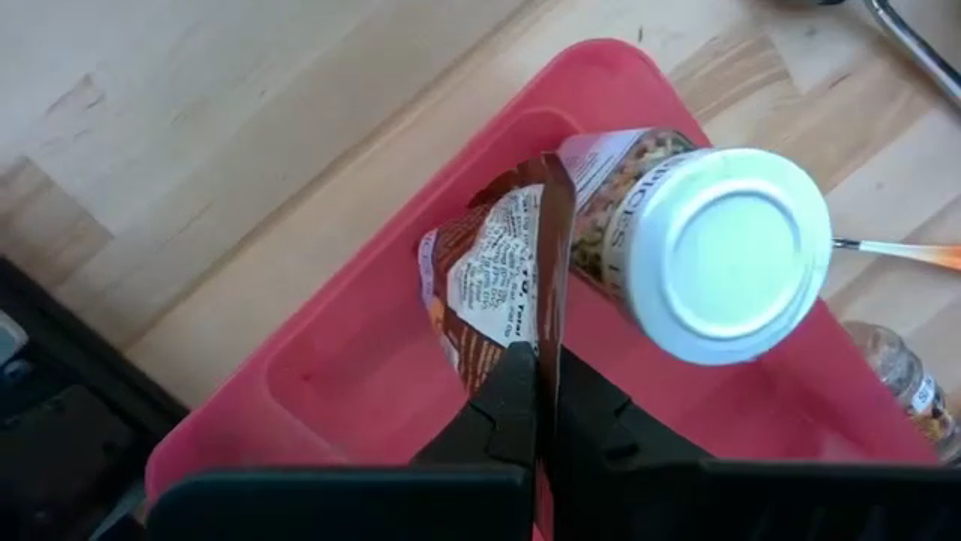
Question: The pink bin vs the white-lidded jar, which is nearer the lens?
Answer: white-lidded jar

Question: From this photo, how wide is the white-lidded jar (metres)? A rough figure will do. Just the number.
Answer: 0.04

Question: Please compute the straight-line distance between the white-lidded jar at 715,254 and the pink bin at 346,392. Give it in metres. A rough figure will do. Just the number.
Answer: 0.16

